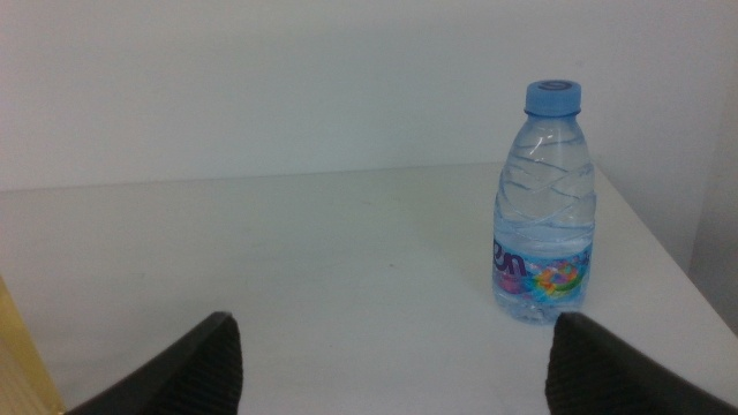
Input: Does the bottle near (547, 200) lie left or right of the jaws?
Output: right
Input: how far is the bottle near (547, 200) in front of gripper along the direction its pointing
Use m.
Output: 0.215 meters
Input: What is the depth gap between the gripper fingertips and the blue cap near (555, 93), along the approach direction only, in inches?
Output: 8.5 inches
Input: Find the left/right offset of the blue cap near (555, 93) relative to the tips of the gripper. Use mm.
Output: 104 millimeters right
